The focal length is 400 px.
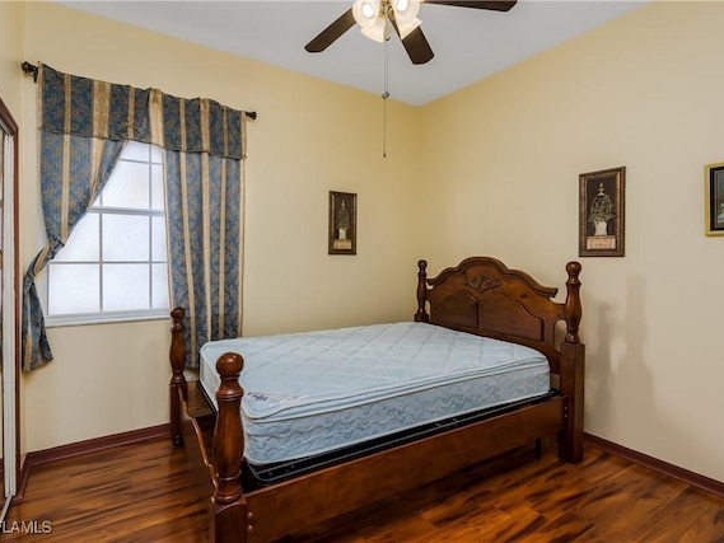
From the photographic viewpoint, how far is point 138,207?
9.43 feet

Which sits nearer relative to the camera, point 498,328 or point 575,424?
point 575,424

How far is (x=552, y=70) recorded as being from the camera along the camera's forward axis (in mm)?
2961

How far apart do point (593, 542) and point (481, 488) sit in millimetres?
579

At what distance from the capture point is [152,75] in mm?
2843

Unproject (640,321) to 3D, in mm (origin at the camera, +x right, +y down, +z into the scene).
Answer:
(1756, 313, 2499)

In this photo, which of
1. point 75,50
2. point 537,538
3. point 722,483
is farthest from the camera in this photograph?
point 75,50

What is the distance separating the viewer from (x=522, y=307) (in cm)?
281

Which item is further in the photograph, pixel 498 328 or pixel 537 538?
pixel 498 328

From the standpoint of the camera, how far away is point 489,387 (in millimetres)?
2231

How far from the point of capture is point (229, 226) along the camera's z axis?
3.08 meters

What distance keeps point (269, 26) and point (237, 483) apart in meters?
2.75

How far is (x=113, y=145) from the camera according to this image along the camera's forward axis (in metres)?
2.69

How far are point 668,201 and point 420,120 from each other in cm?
249

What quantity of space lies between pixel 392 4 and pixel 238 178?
1.77 meters

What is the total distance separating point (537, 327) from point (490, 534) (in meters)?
1.33

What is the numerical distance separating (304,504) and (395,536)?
0.54m

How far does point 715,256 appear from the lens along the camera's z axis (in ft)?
7.12

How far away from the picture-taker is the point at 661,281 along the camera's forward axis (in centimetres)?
239

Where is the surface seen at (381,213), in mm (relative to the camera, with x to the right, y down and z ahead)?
(191, -576, 3971)

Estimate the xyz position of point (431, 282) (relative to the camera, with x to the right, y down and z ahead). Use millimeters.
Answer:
(627, 103, 3587)

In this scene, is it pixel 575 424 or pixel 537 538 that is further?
pixel 575 424

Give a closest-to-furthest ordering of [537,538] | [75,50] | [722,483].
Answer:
[537,538], [722,483], [75,50]
